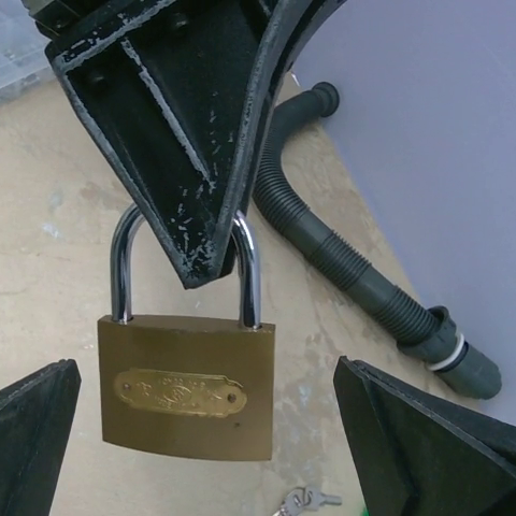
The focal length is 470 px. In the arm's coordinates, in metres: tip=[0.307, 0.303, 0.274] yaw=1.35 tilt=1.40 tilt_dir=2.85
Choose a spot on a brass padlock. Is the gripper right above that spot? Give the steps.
Brass padlock: at (187, 366)
Going straight down, the gripper lands at: (176, 407)
Gap right in the image ≈ 0.000 m
Gap up in the image ≈ 0.012 m
Image right, in the arm's axes = (cos(yaw), sin(yaw)) = (cos(1.35), sin(1.35)) = (0.219, 0.976)
Image up, in the arm's axes = (-sin(yaw), cos(yaw)) = (-0.976, 0.219)
Move = gap right × image right + gap up × image up = 0.000 × (0.219, 0.976) + 0.012 × (-0.976, 0.219) = (-0.012, 0.003) m
Goal = tip + move = (0.307, 0.303) + (-0.012, 0.003) = (0.295, 0.306) m
Length of the move = √((-0.012)² + 0.003²) = 0.012 m
Lined up (within 0.02 m)? 0.012 < 0.02, so yes
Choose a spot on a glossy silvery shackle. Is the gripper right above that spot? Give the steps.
Glossy silvery shackle: at (130, 220)
Going straight down, the gripper lands at: (176, 407)
Gap right in the image ≈ -0.030 m
Gap up in the image ≈ 0.056 m
Image right, in the arm's axes = (cos(yaw), sin(yaw)) = (cos(1.35), sin(1.35)) = (0.219, 0.976)
Image up, in the arm's axes = (-sin(yaw), cos(yaw)) = (-0.976, 0.219)
Move = gap right × image right + gap up × image up = -0.030 × (0.219, 0.976) + 0.056 × (-0.976, 0.219) = (-0.061, -0.017) m
Goal = tip + move = (0.307, 0.303) + (-0.061, -0.017) = (0.246, 0.286) m
Length of the move = √((-0.061)² + (-0.017)²) = 0.063 m
Lined up (within 0.02 m)? 0.063 ≥ 0.02, so no
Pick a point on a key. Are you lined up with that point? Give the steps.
Key: at (317, 493)
Going straight down, the gripper lands at: (176, 407)
Gap right in the image ≈ 0.217 m
Gap up in the image ≈ 0.028 m (measured parallel to the ground, though from here the point appears below the landing spot)
Image right, in the arm's axes = (cos(yaw), sin(yaw)) = (cos(1.35), sin(1.35)) = (0.219, 0.976)
Image up, in the arm's axes = (-sin(yaw), cos(yaw)) = (-0.976, 0.219)
Move = gap right × image right + gap up × image up = 0.217 × (0.219, 0.976) + 0.028 × (-0.976, 0.219) = (0.020, 0.218) m
Goal = tip + move = (0.307, 0.303) + (0.020, 0.218) = (0.327, 0.521) m
Length of the move = √(0.020² + 0.218²) = 0.219 m
Lined up (within 0.02 m)? 0.219 ≥ 0.02, so no
